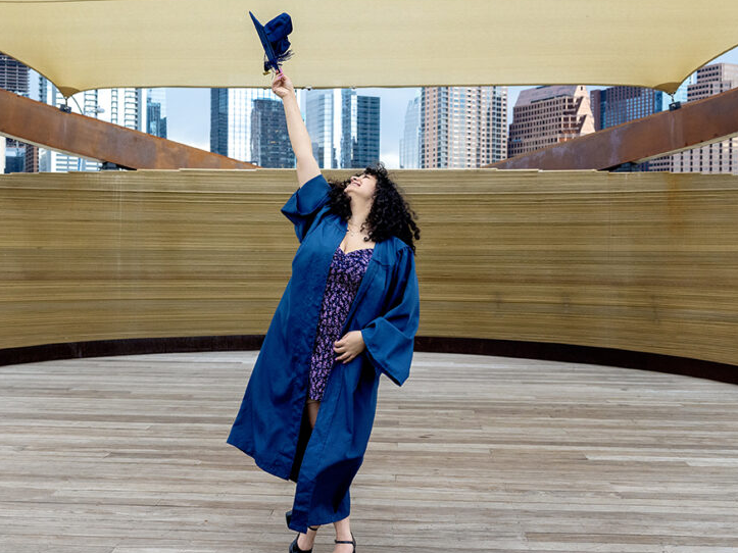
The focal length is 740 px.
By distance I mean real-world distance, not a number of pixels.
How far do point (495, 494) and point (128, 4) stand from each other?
4.08 metres

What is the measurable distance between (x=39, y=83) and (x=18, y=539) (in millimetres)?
5190

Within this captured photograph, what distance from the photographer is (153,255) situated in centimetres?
639

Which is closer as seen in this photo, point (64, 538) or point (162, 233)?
point (64, 538)

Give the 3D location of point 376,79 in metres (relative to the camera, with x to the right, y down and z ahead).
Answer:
(0.06, -1.76, 6.55)

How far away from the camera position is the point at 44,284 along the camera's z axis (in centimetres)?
589

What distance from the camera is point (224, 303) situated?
6625 millimetres

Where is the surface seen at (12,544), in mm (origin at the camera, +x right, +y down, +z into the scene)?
(-1159, 872, 2344)

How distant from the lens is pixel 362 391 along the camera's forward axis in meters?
2.25

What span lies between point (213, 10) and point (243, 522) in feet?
12.6

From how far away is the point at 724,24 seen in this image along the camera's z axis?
5.47 metres

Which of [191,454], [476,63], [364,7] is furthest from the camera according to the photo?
[476,63]

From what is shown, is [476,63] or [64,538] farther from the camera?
[476,63]

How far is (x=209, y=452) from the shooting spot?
11.5 feet

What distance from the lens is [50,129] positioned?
618 cm

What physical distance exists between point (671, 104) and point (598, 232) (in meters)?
1.26

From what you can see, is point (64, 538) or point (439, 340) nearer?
point (64, 538)

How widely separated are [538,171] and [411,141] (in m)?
3.59

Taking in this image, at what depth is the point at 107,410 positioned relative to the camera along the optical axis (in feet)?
14.2

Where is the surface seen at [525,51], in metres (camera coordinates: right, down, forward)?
(1.25, -1.81, 5.98)

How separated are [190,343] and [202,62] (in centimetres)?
248

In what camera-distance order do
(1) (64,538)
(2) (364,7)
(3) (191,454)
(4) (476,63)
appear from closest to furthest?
(1) (64,538)
(3) (191,454)
(2) (364,7)
(4) (476,63)

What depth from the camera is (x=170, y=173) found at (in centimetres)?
633
